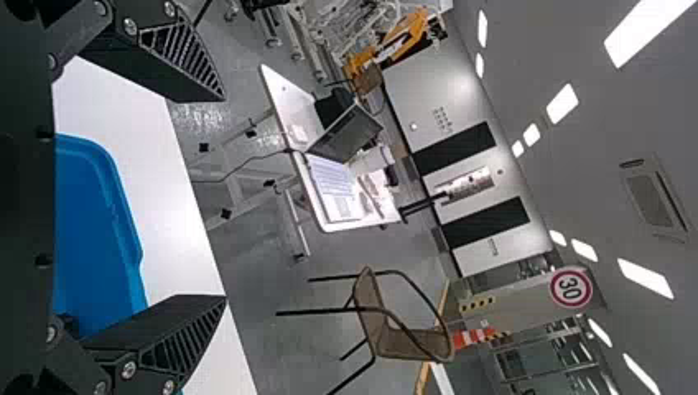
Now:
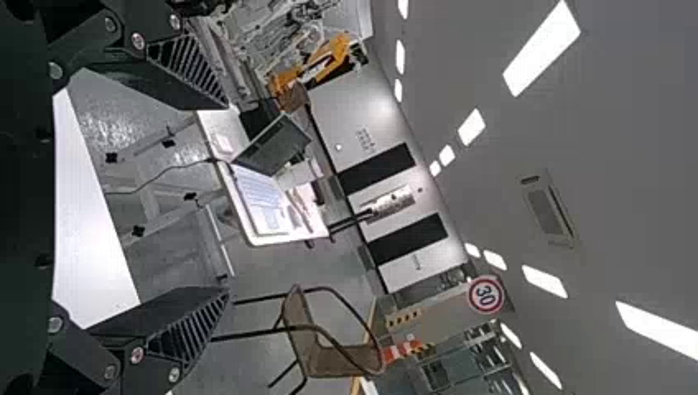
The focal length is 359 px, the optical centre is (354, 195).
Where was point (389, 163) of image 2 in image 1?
[467, 143]
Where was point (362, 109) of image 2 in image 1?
[440, 87]
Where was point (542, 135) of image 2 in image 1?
[650, 112]
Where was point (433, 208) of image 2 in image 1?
[514, 191]
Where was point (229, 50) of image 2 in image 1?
[307, 34]
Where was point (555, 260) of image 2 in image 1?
[660, 255]
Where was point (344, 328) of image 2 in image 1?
[415, 310]
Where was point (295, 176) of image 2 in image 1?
[367, 163]
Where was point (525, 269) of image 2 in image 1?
[622, 262]
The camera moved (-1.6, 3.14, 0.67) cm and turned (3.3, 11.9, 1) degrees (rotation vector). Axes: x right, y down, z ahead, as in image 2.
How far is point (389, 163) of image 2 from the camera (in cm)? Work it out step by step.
In image 1: (467, 143)
Lens distortion: small
With the camera's turn undone = (467, 143) rotated by (-3.3, -11.9, -1) degrees = (388, 164)
Shift in x = 388 - 389 = -1 px, too small to triangulate
Depth ≈ 923.7 cm
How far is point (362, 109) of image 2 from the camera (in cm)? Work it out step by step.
In image 1: (440, 87)
Lens distortion: small
With the camera's turn undone = (440, 87) rotated by (-3.3, -11.9, -1) degrees = (362, 111)
Shift in y = 111 - 109 = 2 px, too small to triangulate
Depth ≈ 875.7 cm
